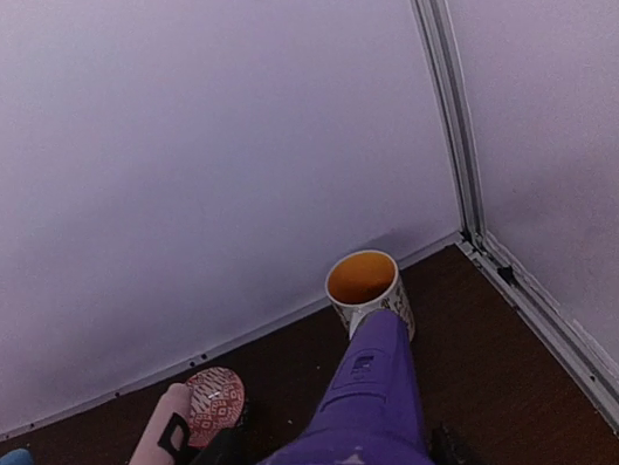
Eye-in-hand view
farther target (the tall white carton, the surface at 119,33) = Not in this picture
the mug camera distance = 0.492 m
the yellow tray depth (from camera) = Not in frame
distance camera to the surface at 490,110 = 0.434 m
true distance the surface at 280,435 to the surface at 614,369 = 0.425 m
